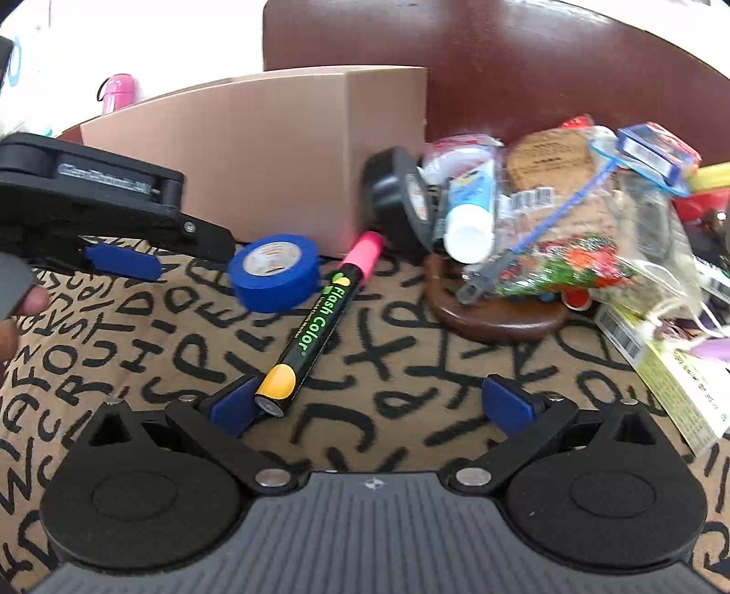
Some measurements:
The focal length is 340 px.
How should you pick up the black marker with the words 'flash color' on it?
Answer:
Close your fingers gently across the middle of its barrel, rather than pulling on an end that might come off.
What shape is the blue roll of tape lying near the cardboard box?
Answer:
Round, like a ring
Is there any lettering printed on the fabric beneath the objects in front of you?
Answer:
Yes, the brown fabric is covered in dark printed letters.
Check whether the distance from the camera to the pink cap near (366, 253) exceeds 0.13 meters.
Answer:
yes
